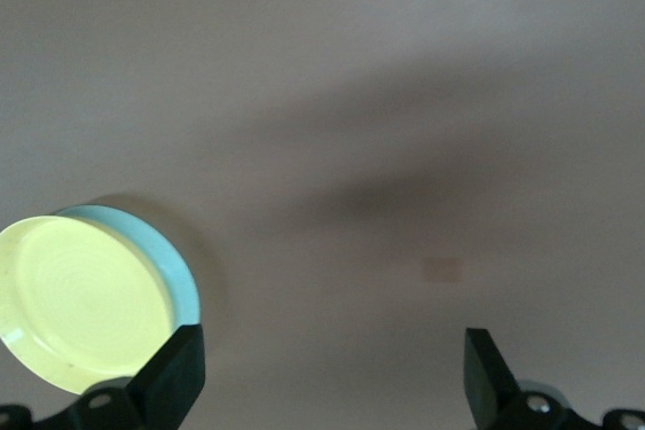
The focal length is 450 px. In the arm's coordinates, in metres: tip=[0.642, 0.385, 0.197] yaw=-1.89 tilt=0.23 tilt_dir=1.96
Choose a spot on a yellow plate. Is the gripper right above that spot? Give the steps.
Yellow plate: pixel (85, 310)
Going straight down, the gripper lands at: (393, 185)
Offset right in the picture ≈ -0.289 m
Offset up in the picture ≈ -0.127 m
Picture right, in the arm's axes = (cos(yaw), sin(yaw)) = (cos(-1.89), sin(-1.89)) = (-0.314, -0.949)
Picture up, in the arm's axes = (-sin(yaw), cos(yaw)) = (0.949, -0.314)
Move = offset right × picture right + offset up × picture up = -0.289 × (-0.314, -0.949) + (-0.127) × (0.949, -0.314) = (-0.030, 0.314) m
New position = tip + move = (0.642, 0.385) + (-0.030, 0.314) = (0.612, 0.699) m
Distance to move = √((-0.030)² + 0.314²) = 0.315 m
Lined up (within 0.02 m)? 0.315 ≥ 0.02, so no
